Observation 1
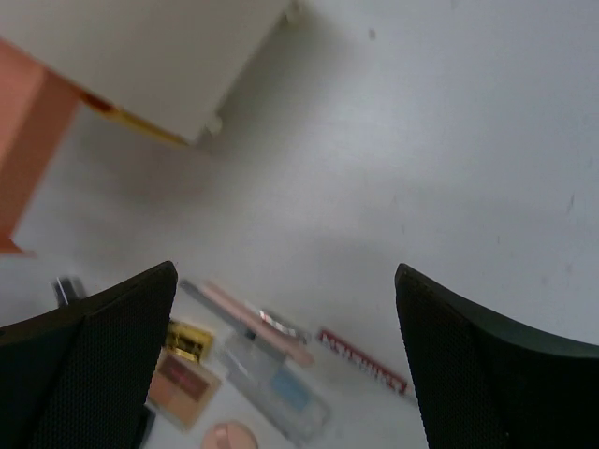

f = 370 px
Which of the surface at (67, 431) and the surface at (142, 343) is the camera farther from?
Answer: The surface at (142, 343), by depth.
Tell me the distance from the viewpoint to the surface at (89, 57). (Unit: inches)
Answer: About 6.5 in from the camera.
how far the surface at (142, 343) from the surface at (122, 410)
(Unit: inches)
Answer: Looks like 0.8 in.
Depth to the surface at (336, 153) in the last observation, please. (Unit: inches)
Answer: The surface at (336, 153) in the last observation sits about 13.5 in away.
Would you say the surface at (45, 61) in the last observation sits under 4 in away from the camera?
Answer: no
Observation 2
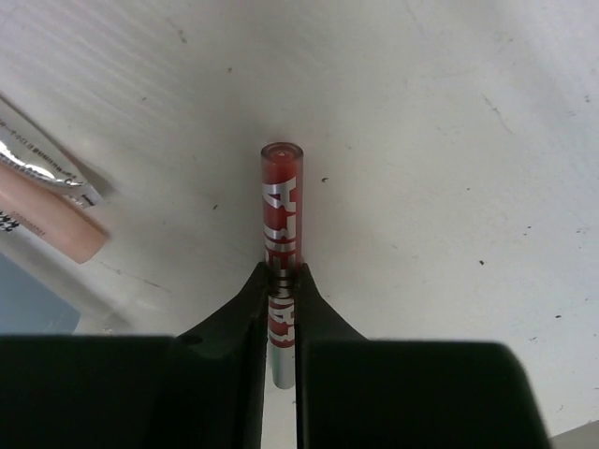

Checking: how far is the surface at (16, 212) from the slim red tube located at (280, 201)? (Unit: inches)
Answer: Best guess: 3.3 in.
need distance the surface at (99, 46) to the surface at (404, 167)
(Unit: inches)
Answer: It comes to 3.7 in.
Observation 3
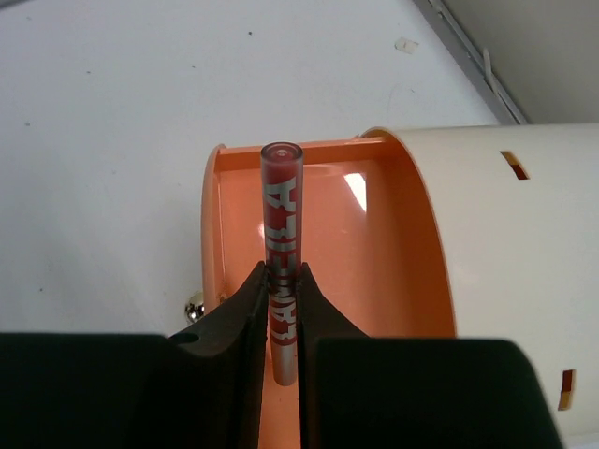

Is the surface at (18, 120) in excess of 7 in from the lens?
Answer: yes
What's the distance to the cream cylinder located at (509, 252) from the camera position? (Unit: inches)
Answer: The camera is 6.8 in from the cream cylinder located at (509, 252).
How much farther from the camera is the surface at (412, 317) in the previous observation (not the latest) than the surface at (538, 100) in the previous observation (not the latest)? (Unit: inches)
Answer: Looks like 2.7 in.
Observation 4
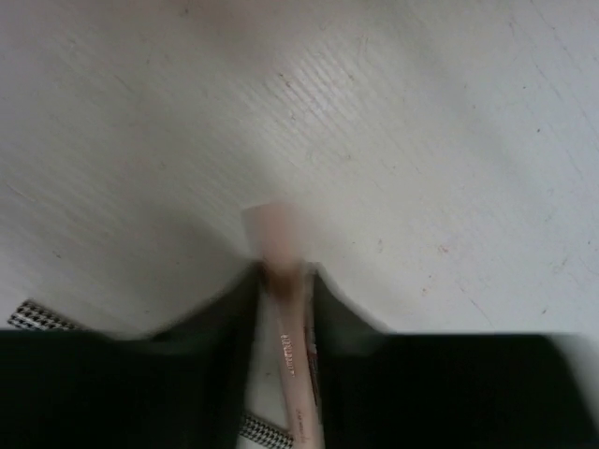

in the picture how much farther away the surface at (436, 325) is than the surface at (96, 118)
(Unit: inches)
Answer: Roughly 2.3 in farther from the camera.
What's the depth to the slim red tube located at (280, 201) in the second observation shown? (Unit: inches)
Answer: Around 4.5 in.
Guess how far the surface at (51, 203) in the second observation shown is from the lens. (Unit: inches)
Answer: Maybe 4.6 in.
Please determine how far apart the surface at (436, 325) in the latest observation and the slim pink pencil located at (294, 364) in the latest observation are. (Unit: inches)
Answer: Approximately 2.9 in.
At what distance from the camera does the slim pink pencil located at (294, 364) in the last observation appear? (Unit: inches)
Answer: Roughly 6.4 in.
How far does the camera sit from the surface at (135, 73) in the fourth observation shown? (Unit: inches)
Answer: I'd estimate 4.8 in.
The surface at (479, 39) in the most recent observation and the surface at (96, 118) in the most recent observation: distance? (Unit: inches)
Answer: Approximately 5.8 in.
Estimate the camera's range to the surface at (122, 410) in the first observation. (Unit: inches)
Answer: The surface at (122, 410) in the first observation sits about 4.1 in away.
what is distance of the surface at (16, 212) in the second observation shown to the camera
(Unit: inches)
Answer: The depth is 4.5 in.
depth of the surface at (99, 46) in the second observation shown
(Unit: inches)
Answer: About 3.6 in from the camera.
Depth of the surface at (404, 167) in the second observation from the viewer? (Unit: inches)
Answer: It's about 4.8 in away.
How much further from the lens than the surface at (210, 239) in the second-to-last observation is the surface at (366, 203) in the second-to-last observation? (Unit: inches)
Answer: Just about 2.8 in.
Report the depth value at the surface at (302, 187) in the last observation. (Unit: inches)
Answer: It's 5.7 in away.
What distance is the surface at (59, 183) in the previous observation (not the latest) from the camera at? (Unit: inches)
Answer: Around 16.1 in.
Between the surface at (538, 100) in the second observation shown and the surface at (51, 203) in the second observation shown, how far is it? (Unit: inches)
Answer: It's about 6.1 in.
